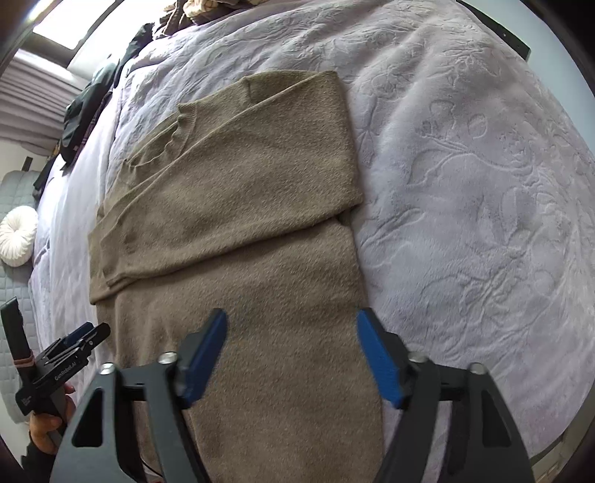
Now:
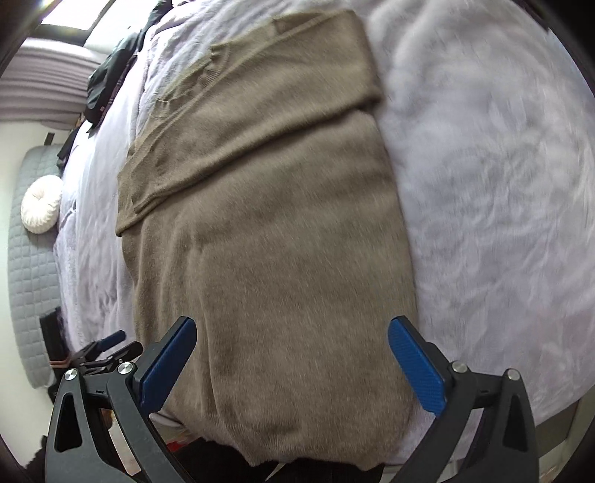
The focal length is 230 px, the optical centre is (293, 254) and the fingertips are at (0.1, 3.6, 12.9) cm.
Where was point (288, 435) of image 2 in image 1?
out of view
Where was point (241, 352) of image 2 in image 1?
[226, 440]
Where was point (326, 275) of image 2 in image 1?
[300, 392]
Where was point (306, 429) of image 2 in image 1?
out of view
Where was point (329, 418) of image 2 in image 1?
out of view
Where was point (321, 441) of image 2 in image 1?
out of view
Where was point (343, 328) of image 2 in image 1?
[317, 434]
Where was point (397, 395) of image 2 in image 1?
[366, 480]
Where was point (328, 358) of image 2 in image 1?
[305, 454]
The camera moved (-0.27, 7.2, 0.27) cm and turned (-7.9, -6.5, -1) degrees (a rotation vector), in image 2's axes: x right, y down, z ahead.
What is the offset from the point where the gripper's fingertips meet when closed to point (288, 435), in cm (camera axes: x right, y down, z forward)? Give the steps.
Same point in image 1: out of view, so can't triangulate
Estimated depth ≈ 15.9 cm
Right of the camera ≈ -0.5 cm
Down from the camera ≈ 16.3 cm
From the fingertips = (right, down, depth) - fingertips = (-0.5, 16.3, 15.9) - (0.1, 3.6, 12.9) = (-0.6, 12.7, 3.0) cm
Between the fingers? no
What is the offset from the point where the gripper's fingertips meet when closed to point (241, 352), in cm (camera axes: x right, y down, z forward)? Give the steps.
Same point in image 1: (226, 440)
Lens distortion: too large to triangulate
Estimated depth ≈ 20.0 cm
Right of the camera ≈ -5.0 cm
Down from the camera ≈ 9.3 cm
From the fingertips = (right, down, depth) - fingertips = (-5.0, 9.3, 20.0) - (0.1, 3.6, 12.9) = (-5.1, 5.7, 7.1) cm
Between the fingers? no
